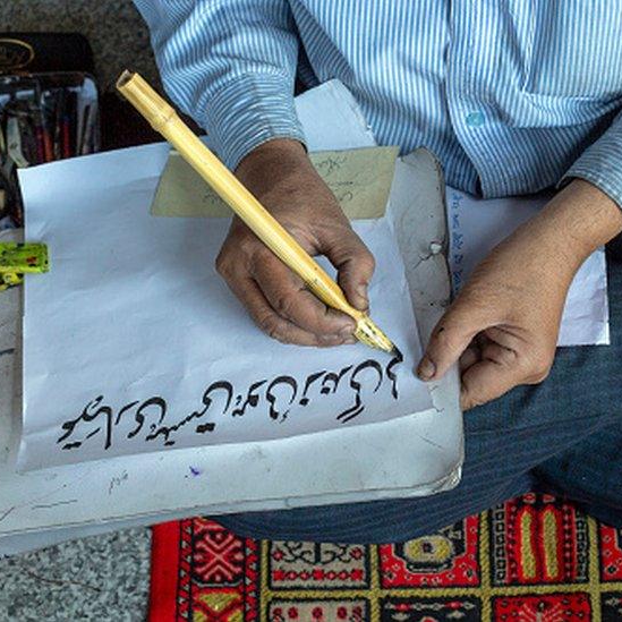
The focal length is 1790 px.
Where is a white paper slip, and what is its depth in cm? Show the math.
Pixel: (178, 332)
Endpoints: (25, 288), (429, 403)
Apparent size = √((429 - 25)² + (403 - 288)²) = 420 px
True size ≈ 28.5 cm
Distance from the camera = focal length · true size / apparent size = 1790 · 28.5 / 420 = 121.5 cm
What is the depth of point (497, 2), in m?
1.239
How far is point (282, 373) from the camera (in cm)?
118.3
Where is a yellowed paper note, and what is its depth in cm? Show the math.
Pixel: (332, 165)
Endpoints: (155, 195), (393, 177)
Apparent size = √((393 - 155)² + (195 - 177)²) = 239 px
True size ≈ 17.0 cm
Distance from the camera = focal length · true size / apparent size = 1790 · 17.0 / 239 = 127.3 cm
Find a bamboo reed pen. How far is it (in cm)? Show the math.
Pixel: (245, 205)
Endpoints: (122, 74), (388, 350)
Apparent size = √((388 - 122)² + (350 - 74)²) = 383 px
True size ≈ 22.6 cm
Distance from the camera = focal length · true size / apparent size = 1790 · 22.6 / 383 = 105.6 cm
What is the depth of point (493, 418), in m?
1.288
